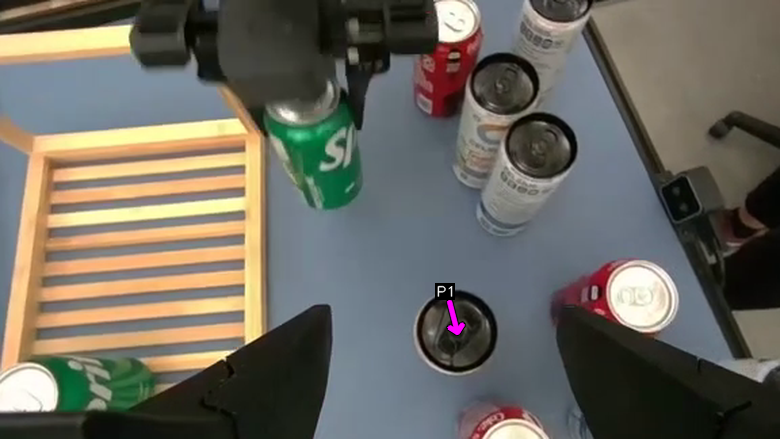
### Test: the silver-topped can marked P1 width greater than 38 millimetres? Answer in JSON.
{"estimate": true}

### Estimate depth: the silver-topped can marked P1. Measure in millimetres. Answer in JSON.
{"estimate_mm": 297}

